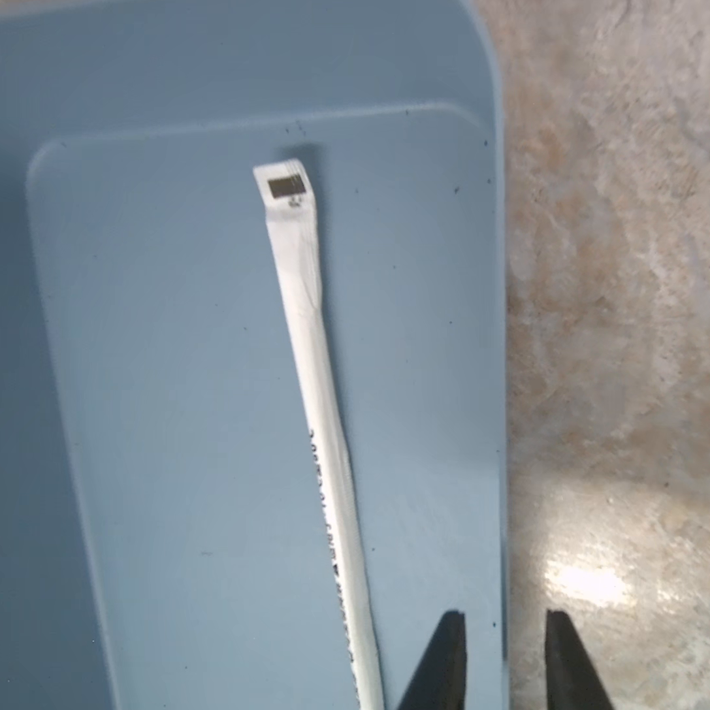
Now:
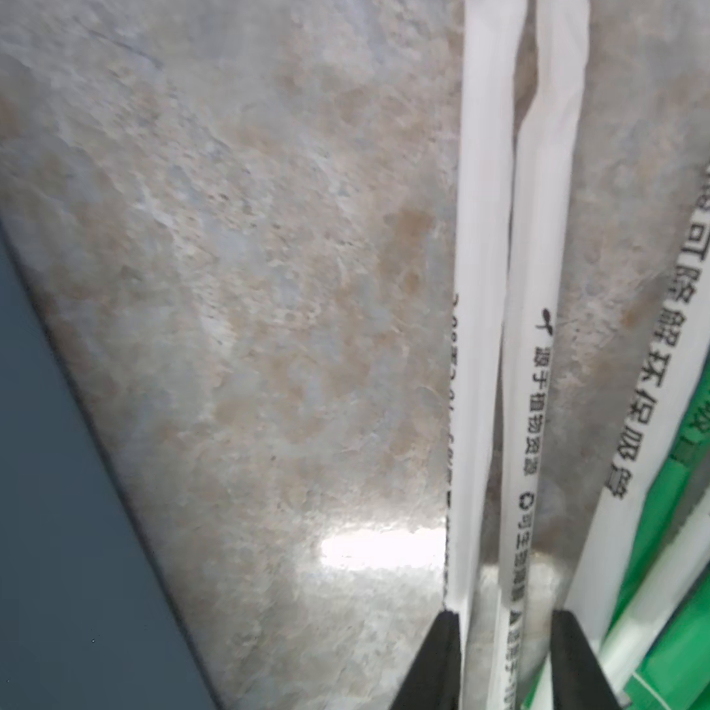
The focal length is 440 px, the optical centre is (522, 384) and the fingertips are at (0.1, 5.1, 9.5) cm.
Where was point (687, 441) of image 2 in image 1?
out of view
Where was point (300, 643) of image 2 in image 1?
[615, 646]
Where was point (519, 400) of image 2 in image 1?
out of view
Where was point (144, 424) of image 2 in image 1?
[554, 425]
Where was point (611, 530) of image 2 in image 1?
out of view
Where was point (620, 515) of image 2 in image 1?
out of view
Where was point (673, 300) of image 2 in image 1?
out of view
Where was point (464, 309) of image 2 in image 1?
out of view
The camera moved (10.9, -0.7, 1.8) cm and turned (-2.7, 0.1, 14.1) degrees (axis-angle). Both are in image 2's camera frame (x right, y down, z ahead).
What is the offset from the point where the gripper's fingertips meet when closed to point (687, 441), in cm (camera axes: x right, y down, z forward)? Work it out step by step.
In image 1: out of view, so can't triangulate
Depth ≈ 9.1 cm
Right of the camera = (x - centre x) × depth / focal length = (687 - 522) × 9.1 / 440 = 3.4 cm
Down from the camera = (y - centre y) × depth / focal length = (441 - 384) × 9.1 / 440 = 1.2 cm
From the fingertips = (right, down, depth) - fingertips = (3.4, 1.2, 9.1) - (0.1, 5.1, 9.5) = (3.3, -3.9, -0.4) cm
Between the fingers? no
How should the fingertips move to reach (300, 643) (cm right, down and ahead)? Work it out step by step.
In image 1: (615, 646)
Lens distortion: small
Without the rotation = (615, 646) rotated by (2.7, -0.1, -14.1) degrees = (669, 589)
Parallax in x = 669 - 300 = 369 px
Pixels from centre = 669 - 522 = 147 px
Depth = (focal length × move right - pixels from centre × move ahead) / parallax = (440 × 10.9 - 147 × 1.8) / 369 = (4796 - 264.6) / 369 = 4531.4 / 369 = 12.3 cm
Right of the camera ≈ -6.2 cm
Down from the camera ≈ 6.7 cm
From the fingertips = (right, down, depth) - fingertips = (-6.2, 6.7, 12.3) - (0.1, 5.1, 9.5) = (-6.3, 1.6, 2.8) cm
Between the fingers? no
